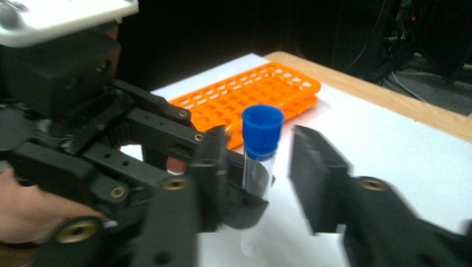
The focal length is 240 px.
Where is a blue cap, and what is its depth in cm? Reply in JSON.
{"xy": [263, 117], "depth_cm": 8.2}
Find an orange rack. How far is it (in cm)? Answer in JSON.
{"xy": [273, 86], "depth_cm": 39.5}
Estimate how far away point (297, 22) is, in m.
1.518
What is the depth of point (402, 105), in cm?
43.5
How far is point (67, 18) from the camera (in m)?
0.087
